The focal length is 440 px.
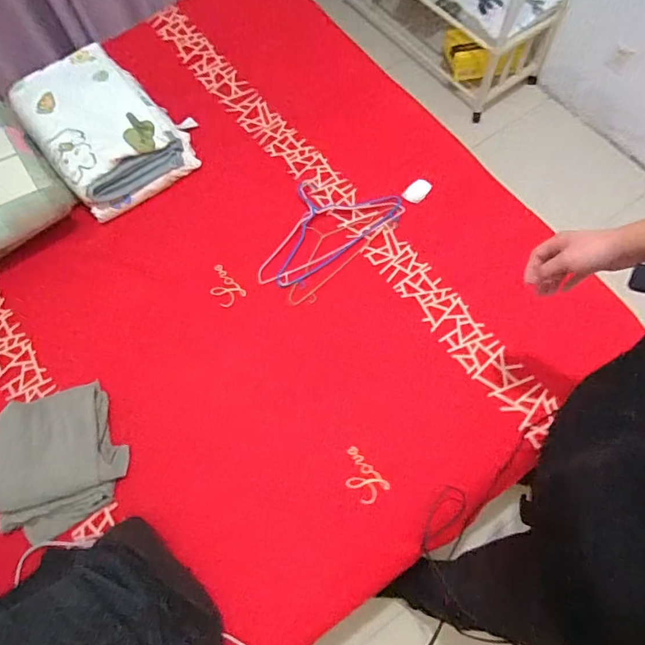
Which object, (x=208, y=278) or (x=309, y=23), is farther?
(x=309, y=23)

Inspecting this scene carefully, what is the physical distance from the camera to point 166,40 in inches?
60.87

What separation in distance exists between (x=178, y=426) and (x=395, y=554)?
1.958ft

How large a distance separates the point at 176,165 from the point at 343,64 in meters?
0.627

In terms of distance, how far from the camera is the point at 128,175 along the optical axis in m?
1.266

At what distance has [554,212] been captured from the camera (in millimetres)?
2159

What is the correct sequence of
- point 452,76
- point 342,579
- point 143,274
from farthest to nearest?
point 452,76
point 143,274
point 342,579

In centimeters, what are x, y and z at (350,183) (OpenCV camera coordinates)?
(8.4, -40.6, 133.6)

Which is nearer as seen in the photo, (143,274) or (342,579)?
(342,579)

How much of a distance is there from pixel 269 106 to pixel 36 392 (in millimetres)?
1072

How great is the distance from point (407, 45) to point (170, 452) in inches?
86.85

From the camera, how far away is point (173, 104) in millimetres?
1438

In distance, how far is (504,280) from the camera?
1158 millimetres

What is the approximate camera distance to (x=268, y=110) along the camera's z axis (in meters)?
1.445

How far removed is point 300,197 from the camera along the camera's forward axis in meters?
1.312

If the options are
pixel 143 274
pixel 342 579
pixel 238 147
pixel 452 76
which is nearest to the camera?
pixel 342 579

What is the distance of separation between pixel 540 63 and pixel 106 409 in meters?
2.340

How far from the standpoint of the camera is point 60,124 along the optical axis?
50.34 inches

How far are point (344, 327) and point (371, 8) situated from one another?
1.988 metres

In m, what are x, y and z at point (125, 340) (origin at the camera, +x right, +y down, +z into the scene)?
(-0.510, 0.051, 1.150)

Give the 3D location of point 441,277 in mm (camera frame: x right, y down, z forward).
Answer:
(320, -117, 1187)

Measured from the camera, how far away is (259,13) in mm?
1566

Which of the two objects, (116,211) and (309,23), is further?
(309,23)
